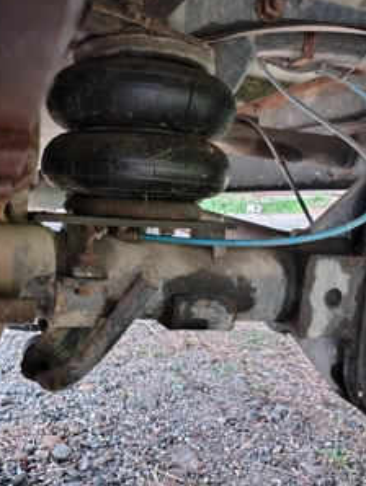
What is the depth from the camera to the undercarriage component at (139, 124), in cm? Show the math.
Edges: (47, 107), (235, 107)
Real span across the line of sight ≈ 17.1 cm
Apparent span = 235 - 47 = 188 px
Focal length ≈ 470 px
Depth = focal length · real span / apparent span = 470 · 17.1 / 188 = 42.8 cm
